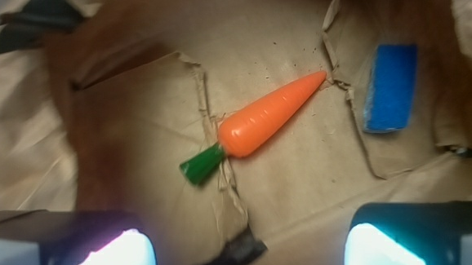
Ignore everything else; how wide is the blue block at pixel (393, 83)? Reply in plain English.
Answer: Probably around 1.1 inches.
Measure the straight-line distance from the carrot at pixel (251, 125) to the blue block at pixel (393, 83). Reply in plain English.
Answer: Roughly 4.1 inches in a straight line.
